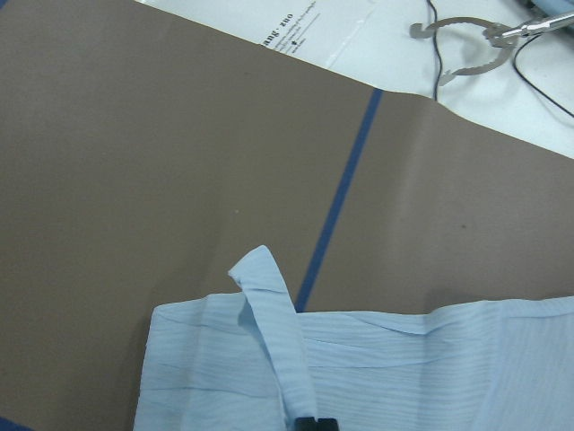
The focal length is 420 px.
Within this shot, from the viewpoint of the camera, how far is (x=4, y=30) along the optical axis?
416 mm

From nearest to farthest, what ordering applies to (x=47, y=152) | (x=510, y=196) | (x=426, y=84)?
(x=47, y=152)
(x=510, y=196)
(x=426, y=84)

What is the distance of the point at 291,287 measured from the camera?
0.358 m

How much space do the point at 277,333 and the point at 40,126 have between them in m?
0.327

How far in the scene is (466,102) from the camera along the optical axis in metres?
0.572

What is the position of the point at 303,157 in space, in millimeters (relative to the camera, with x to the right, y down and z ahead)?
(16, -58, 402)

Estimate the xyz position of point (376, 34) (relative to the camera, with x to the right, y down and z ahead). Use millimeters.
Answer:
(127, -262, 597)

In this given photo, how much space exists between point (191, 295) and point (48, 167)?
0.574ft

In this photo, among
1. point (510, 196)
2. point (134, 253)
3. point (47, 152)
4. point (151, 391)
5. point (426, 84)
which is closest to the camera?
point (151, 391)

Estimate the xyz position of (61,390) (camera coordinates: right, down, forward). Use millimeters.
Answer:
(-171, 130, 314)

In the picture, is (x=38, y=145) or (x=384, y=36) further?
(x=384, y=36)

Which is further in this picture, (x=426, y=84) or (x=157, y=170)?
(x=426, y=84)

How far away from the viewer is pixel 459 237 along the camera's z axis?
1.280ft

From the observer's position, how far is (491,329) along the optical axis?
363mm

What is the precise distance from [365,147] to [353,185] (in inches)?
1.71

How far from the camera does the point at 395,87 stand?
1.868 feet

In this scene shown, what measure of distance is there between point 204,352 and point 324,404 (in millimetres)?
104

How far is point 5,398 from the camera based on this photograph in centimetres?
30.9

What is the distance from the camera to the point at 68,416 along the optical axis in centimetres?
30.9

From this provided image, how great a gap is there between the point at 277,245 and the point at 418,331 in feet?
0.464

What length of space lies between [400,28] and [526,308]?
1.405ft

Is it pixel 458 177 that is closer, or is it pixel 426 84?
pixel 458 177

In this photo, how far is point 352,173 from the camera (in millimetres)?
401
